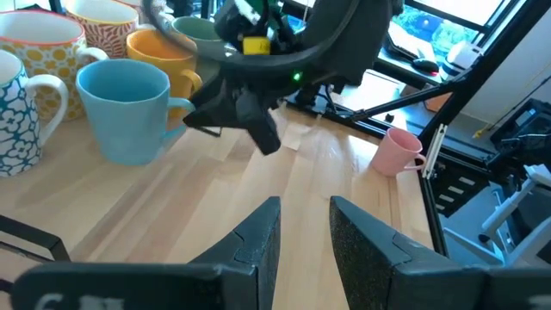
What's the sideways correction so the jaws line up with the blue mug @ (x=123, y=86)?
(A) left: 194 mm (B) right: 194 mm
A
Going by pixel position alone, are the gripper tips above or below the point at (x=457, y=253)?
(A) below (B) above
B
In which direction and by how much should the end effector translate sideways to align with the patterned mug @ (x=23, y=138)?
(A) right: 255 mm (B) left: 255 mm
B
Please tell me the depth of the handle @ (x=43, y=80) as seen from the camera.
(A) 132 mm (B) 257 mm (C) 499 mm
B
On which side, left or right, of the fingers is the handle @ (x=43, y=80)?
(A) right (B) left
B
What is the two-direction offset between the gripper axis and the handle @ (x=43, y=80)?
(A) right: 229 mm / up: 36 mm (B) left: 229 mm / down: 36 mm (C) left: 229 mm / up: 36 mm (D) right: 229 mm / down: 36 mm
C
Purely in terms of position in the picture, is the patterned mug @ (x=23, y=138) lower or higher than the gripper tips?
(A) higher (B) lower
A
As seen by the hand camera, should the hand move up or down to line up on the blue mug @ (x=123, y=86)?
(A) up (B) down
A
